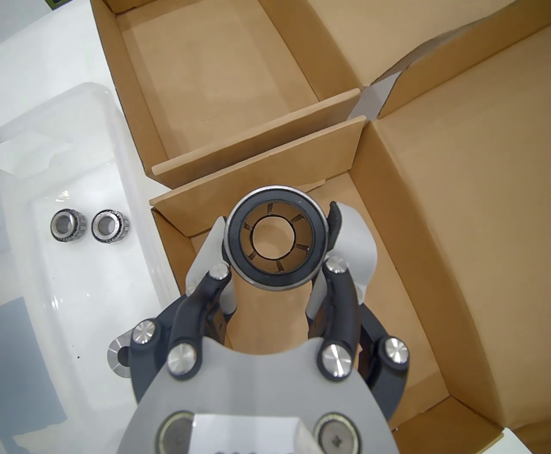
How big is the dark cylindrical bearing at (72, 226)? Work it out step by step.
Real size ≈ 4.0 cm
Opposite edges: (51, 221), (85, 230)
Size in the image = √((85 − 51)² + (230 − 221)²) = 35 px
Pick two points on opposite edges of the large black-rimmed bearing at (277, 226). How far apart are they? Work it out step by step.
Real size ≈ 5.2 cm
Opposite edges: (267, 290), (284, 186)
Size in the image = √((284 − 267)² + (290 − 186)²) = 105 px
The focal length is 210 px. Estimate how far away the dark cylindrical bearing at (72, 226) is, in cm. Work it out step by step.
Distance = focal length × real size / size in the image = 210 × 4.0 / 35 = 24.0 cm
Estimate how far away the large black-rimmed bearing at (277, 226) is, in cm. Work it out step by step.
Distance = focal length × real size / size in the image = 210 × 5.2 / 105 = 10.4 cm
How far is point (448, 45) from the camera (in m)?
0.12
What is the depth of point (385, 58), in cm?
17.9
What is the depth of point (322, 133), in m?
0.18
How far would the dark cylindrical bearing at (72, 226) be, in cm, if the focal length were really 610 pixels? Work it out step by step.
Distance = focal length × real size / size in the image = 610 × 4.0 / 35 = 69.7 cm
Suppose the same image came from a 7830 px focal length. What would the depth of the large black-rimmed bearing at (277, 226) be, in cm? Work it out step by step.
Distance = focal length × real size / size in the image = 7830 × 5.2 / 105 = 387.8 cm
